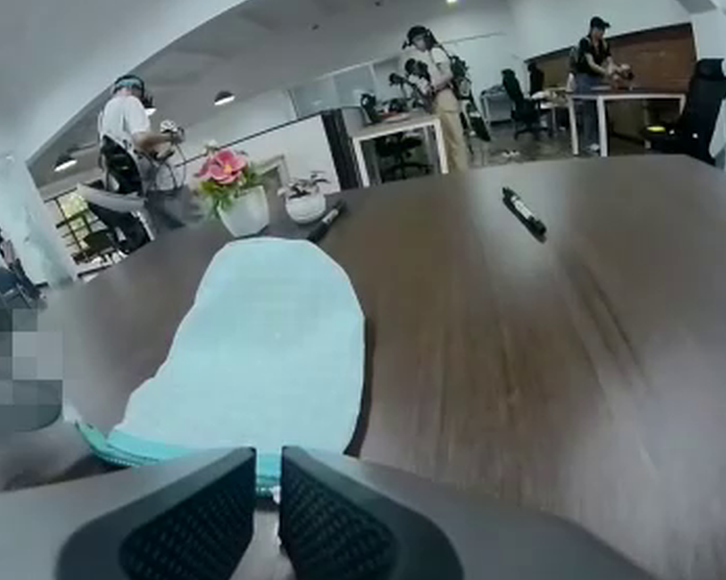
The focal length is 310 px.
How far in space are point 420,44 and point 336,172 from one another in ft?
4.50

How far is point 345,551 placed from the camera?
70 mm

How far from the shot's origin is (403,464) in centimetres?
13.0

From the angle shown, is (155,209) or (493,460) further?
(155,209)

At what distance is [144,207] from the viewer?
162.1 centimetres

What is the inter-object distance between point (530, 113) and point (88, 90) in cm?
580.9

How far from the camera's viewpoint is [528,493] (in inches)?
4.35

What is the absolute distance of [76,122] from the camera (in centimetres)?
252.4

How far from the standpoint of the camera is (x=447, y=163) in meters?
2.70

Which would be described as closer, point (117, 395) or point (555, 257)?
point (117, 395)

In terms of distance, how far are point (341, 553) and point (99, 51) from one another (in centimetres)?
414.4

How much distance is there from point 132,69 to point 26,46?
1.87 m

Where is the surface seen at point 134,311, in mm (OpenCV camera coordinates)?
(-282, 28, 324)

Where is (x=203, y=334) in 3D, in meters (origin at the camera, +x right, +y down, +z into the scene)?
(-0.112, 0.033, 0.202)

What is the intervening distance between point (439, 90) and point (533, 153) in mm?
1893

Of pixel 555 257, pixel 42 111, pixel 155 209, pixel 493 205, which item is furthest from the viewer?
pixel 42 111

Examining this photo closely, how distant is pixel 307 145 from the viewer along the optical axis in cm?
249.4

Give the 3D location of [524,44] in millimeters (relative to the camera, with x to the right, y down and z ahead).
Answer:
(2599, -3518, 3978)

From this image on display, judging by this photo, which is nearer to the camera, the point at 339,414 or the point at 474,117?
the point at 339,414

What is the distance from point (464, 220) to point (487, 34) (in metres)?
5.41

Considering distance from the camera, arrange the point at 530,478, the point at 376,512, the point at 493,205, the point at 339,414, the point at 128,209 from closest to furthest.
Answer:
the point at 376,512 < the point at 530,478 < the point at 339,414 < the point at 493,205 < the point at 128,209

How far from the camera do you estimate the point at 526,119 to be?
4368 millimetres

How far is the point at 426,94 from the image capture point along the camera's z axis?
2.64 m
